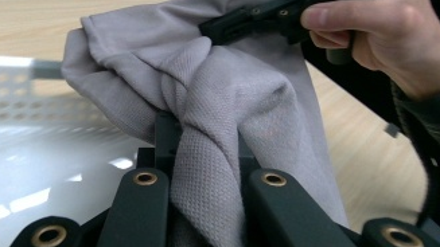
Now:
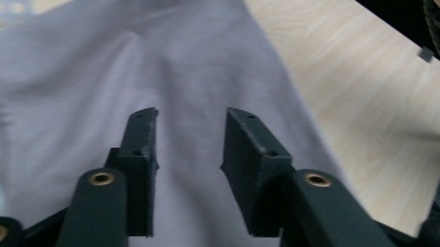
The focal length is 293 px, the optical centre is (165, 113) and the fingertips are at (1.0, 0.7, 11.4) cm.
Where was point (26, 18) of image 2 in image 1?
[28, 100]
